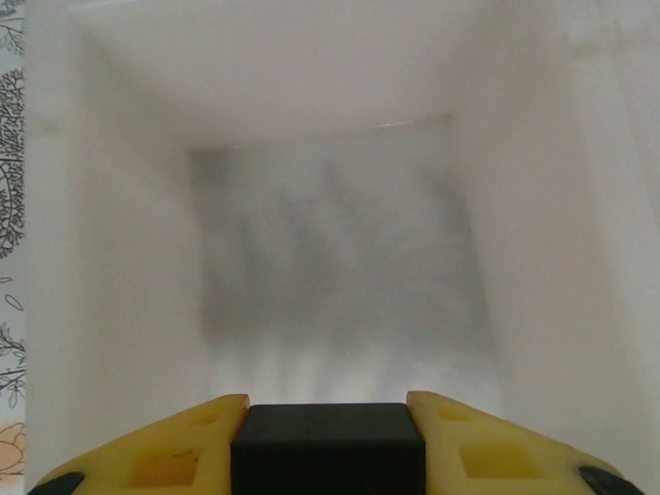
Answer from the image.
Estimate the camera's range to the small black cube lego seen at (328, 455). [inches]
2.8 inches
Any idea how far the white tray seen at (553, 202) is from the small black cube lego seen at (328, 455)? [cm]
7.5 centimetres
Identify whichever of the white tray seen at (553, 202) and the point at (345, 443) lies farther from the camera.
the white tray seen at (553, 202)
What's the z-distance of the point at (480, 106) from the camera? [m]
0.145 metres
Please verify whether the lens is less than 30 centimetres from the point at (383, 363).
yes
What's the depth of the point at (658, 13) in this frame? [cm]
9.1 centimetres
